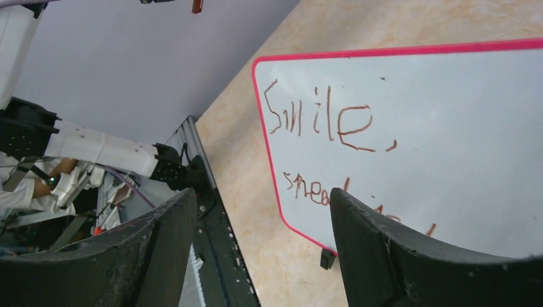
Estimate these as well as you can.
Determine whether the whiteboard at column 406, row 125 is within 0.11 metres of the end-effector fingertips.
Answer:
No.
